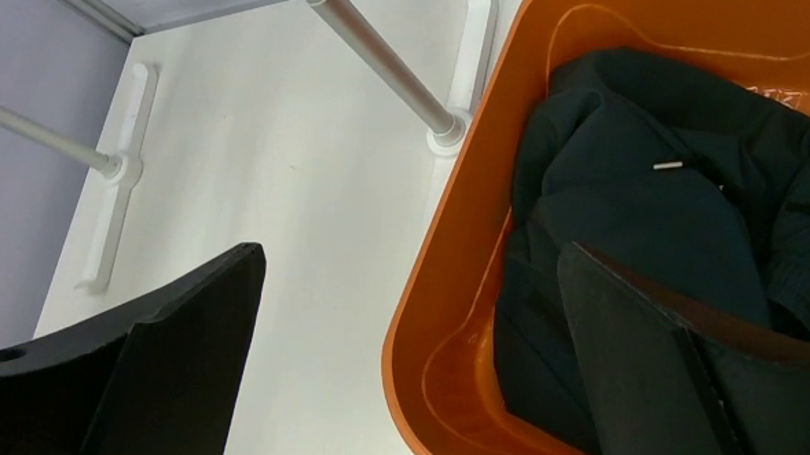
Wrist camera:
Measured along the approach axis, the fingertips are short of the orange basket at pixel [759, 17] by 10 inches.
The left-right offset of the orange basket with respect to the end effector is 10 inches right.
